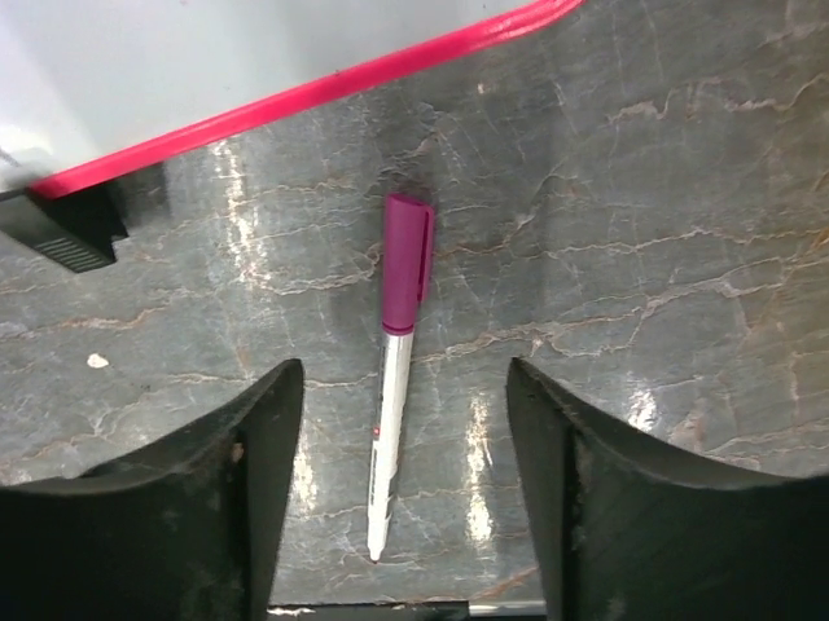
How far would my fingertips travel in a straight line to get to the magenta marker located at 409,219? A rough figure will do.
2 in.
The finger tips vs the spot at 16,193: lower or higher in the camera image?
Lower.
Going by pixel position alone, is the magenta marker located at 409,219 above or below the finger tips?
Above.
